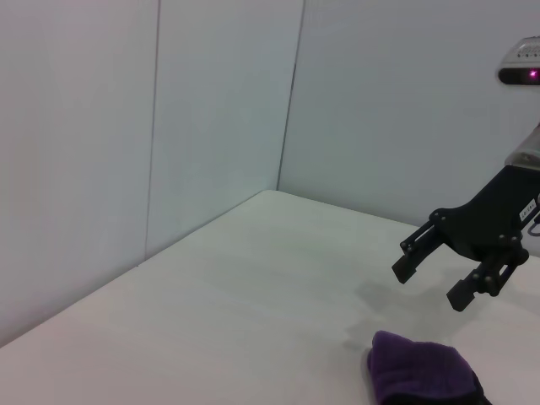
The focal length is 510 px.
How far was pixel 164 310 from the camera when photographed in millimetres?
541

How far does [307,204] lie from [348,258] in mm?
210

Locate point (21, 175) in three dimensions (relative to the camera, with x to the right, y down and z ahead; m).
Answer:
(-0.204, -0.024, 0.434)

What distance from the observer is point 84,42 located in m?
0.456

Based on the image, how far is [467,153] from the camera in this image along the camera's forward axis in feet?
2.780

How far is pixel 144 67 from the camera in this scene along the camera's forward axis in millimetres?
539

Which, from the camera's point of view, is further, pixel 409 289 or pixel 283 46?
pixel 283 46

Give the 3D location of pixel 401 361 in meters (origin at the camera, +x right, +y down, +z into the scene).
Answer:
(0.121, 0.140, 0.461)

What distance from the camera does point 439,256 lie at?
772 millimetres

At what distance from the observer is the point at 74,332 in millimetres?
488

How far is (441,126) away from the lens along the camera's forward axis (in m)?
0.849

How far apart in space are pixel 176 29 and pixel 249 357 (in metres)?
0.357

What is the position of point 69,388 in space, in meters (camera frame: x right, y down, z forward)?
(-0.157, 0.148, 0.418)

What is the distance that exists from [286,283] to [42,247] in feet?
0.927

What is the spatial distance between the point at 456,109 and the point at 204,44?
0.435 meters

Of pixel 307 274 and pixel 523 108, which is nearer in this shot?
pixel 307 274

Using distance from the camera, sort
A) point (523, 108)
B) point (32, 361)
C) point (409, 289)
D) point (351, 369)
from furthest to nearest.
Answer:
point (523, 108), point (409, 289), point (351, 369), point (32, 361)

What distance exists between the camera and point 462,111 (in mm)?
832

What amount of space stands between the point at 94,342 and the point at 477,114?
26.14 inches

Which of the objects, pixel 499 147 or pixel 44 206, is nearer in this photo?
pixel 44 206

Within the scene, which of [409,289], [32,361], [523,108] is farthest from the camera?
[523,108]

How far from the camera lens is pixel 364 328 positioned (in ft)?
1.843

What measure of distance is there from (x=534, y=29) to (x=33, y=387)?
794mm
